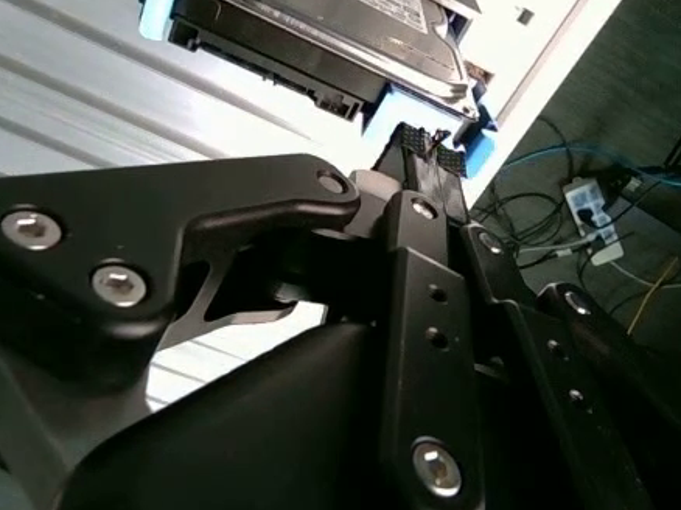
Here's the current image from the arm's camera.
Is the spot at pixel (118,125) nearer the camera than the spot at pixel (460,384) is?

No.

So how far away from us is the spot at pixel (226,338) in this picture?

475mm.

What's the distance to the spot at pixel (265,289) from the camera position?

109mm.

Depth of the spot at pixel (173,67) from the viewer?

347mm.

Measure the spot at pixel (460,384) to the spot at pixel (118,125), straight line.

340mm.

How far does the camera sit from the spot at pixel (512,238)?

1381mm.

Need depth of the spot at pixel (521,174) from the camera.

1281mm.

